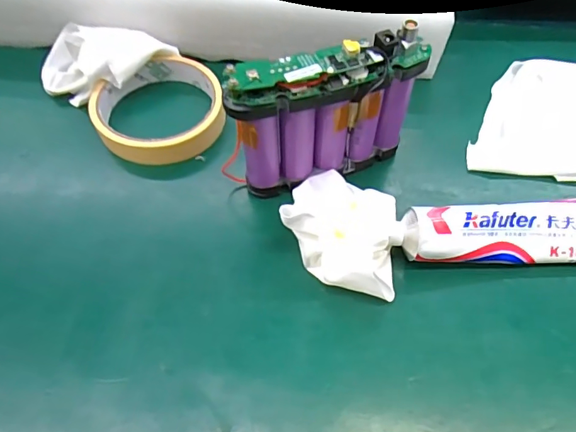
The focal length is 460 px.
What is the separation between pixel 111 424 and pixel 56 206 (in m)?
0.139

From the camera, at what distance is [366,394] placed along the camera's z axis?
0.233 metres

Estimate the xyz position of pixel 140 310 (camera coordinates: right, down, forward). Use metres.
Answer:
(-0.082, 0.053, 0.267)

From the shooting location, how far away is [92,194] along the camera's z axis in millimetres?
306

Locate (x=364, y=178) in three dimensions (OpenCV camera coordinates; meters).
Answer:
(0.053, -0.026, 0.310)

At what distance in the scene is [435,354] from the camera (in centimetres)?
24.4

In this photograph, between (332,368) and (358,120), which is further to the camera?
(358,120)

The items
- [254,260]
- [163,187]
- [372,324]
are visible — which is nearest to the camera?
[372,324]

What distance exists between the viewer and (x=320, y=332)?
250 mm

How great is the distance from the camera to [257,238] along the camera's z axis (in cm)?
29.0

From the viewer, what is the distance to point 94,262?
282 mm

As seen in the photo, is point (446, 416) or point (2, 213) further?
point (2, 213)

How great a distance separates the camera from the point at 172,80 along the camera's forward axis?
0.362m

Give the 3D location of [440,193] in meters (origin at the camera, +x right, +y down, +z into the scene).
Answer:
(0.104, -0.016, 0.302)

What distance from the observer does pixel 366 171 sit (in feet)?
1.030

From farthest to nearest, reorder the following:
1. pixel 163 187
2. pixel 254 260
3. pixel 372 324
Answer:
pixel 163 187
pixel 254 260
pixel 372 324

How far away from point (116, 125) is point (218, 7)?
0.113 metres

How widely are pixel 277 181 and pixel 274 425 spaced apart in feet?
0.465

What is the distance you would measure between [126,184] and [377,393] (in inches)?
8.04

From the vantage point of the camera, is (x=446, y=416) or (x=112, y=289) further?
(x=112, y=289)

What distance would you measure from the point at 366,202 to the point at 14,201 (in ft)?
0.715

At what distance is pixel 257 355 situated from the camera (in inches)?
9.81

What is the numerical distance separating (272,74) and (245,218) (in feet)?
0.331
